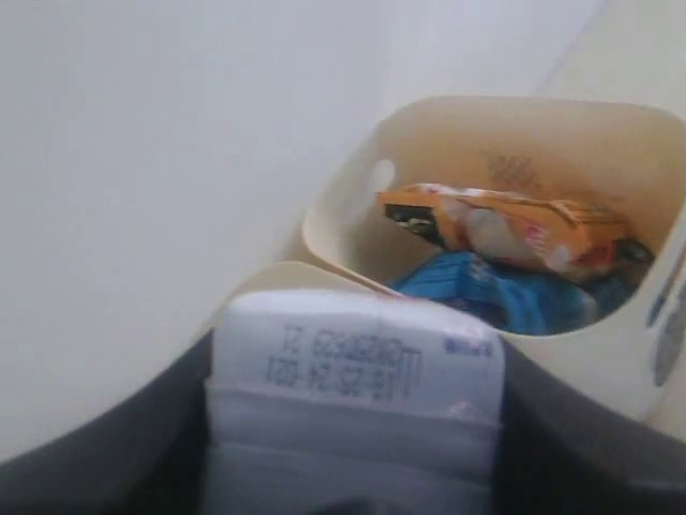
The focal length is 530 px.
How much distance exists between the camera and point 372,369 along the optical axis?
0.284ft

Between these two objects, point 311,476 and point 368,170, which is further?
point 368,170

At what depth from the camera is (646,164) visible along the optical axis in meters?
0.361

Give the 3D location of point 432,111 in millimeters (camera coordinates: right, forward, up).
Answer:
(76, 440, 102)

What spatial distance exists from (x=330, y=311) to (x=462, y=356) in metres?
0.023

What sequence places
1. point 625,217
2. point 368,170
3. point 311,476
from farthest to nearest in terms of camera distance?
point 368,170
point 625,217
point 311,476

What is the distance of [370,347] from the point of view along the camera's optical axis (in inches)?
3.43

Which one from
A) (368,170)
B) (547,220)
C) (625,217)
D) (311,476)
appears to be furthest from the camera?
(368,170)

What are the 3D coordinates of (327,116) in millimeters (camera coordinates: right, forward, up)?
(-11, 414, 92)

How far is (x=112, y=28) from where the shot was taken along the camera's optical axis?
0.286 m

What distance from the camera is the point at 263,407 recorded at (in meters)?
0.088

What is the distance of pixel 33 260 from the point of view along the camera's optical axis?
0.299 metres

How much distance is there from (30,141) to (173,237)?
10.6cm

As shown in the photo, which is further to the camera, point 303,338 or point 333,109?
point 333,109

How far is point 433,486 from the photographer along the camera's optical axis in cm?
8.8

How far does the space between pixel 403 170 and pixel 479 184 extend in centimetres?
6.5

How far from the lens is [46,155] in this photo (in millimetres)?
284

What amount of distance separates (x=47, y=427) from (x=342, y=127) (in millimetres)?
294

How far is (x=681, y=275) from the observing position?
0.301m

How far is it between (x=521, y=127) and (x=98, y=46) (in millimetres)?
298

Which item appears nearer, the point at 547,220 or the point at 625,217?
the point at 547,220

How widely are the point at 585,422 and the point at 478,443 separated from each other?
0.018m

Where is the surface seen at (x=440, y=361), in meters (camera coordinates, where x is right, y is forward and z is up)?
(0.016, 0.087, -0.021)
